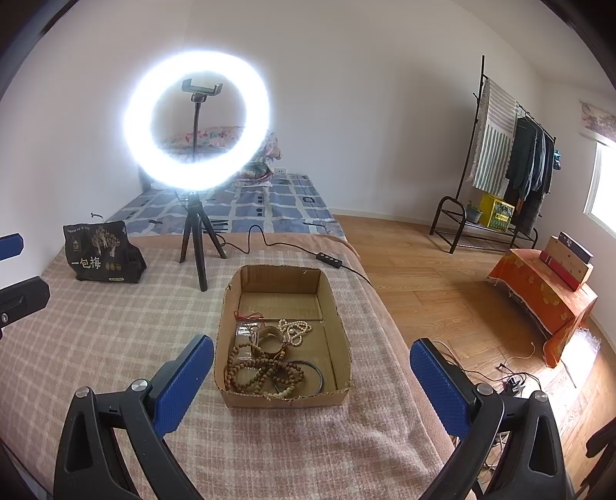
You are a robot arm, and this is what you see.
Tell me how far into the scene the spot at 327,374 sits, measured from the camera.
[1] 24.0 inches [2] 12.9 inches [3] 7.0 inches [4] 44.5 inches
2
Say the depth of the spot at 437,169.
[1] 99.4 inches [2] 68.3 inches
2
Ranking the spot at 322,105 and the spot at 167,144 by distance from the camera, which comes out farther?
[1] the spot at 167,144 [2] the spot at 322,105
2
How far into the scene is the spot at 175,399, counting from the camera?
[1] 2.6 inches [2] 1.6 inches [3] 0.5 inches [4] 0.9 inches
1
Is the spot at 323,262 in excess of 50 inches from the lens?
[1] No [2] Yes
1
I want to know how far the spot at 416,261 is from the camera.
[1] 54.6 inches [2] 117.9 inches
1
